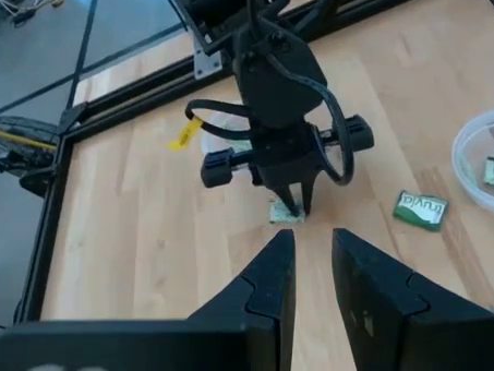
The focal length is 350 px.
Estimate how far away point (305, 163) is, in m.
0.316
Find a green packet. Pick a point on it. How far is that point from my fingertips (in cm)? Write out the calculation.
Where the fingertips would meet: at (310, 240), depth ~ 11.0 cm
Green packet: at (419, 208), depth ~ 37.1 cm
Ahead = object depth - fingertip depth = 37.1 - 11.0 = 26.1 cm
Right of the fingertips ~ 13.9 cm
Down from the fingertips ~ 1.3 cm
Straight-line distance = sqrt(ahead**2 + right**2 + down**2) = sqrt(26.1**2 + 13.9**2 + 1.3**2) = 29.6 cm
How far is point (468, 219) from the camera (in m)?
0.356
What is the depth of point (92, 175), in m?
0.604
